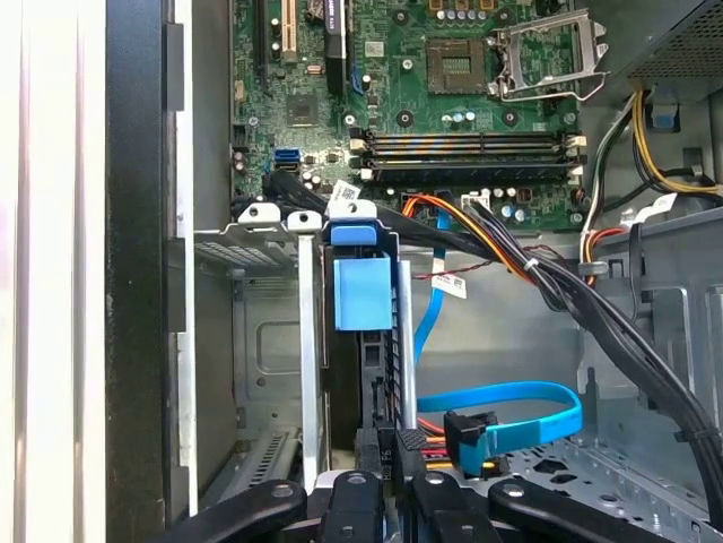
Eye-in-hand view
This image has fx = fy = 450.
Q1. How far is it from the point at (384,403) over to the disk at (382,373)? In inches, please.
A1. 0.4 in

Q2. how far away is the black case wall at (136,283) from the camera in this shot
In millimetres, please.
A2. 144 mm

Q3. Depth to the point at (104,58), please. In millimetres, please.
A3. 148 mm

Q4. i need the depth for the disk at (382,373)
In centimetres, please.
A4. 16.8 cm

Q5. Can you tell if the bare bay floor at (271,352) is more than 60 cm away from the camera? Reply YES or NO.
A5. NO

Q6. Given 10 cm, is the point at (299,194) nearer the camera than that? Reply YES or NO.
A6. NO

